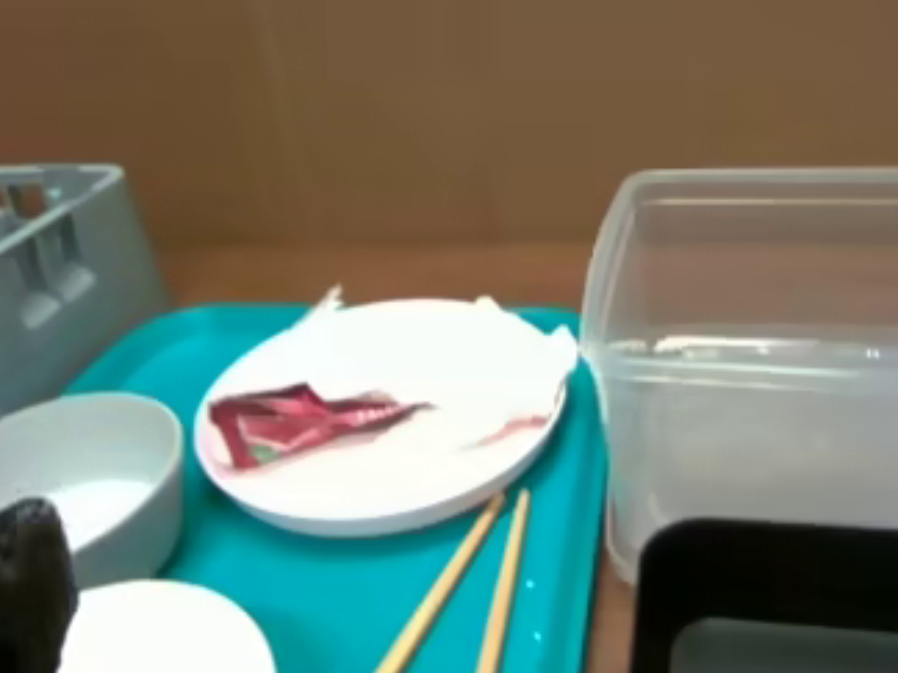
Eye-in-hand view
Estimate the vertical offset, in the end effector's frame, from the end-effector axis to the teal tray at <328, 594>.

Down by 0.215 metres

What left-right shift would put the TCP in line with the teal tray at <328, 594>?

Left by 0.069 metres

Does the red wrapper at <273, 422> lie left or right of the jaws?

Left

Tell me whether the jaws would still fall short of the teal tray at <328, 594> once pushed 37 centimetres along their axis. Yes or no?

No

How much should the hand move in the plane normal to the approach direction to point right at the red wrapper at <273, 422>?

Left by 0.108 metres, down by 0.192 metres

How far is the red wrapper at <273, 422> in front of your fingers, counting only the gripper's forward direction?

Around 0.275 metres

